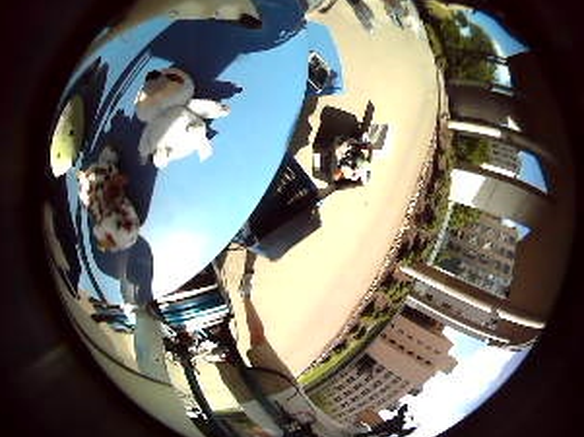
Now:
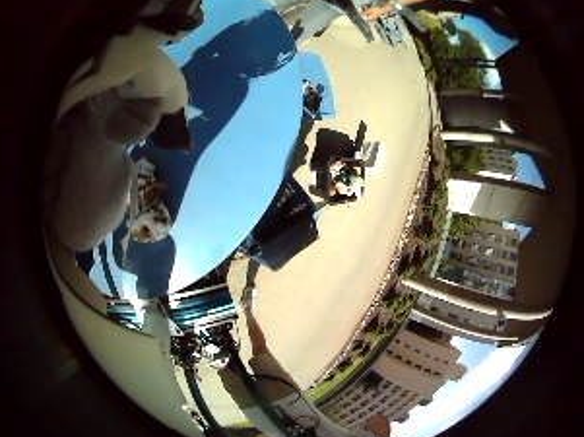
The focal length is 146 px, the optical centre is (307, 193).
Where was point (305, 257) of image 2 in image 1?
[305, 243]
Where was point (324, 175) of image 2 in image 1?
[328, 158]
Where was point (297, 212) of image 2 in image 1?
[298, 198]
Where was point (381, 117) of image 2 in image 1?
[389, 100]
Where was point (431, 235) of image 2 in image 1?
[431, 224]
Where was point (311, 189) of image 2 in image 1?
[314, 172]
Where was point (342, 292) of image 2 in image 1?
[341, 277]
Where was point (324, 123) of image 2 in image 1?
[330, 101]
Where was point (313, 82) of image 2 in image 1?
[320, 53]
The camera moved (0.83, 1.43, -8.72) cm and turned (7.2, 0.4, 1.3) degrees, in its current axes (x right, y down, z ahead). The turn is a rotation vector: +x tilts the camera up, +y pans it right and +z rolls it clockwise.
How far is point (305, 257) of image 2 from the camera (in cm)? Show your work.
Same point in image 1: (305, 243)
Lens distortion: small
Corrected for the turn = (305, 243) rotated by (-7.2, -0.4, -1.3) degrees = (305, 265)
Parallax in y = 265 - 257 = 8 px, too small to triangulate
Depth ≈ 154.2 cm
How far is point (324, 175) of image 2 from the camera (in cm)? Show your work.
Same point in image 1: (328, 158)
Lens distortion: small
Corrected for the turn = (328, 158) rotated by (-7.2, -0.4, -1.3) degrees = (326, 177)
Parallax in x = 326 - 324 = 2 px, too small to triangulate
Depth ≈ 113.6 cm
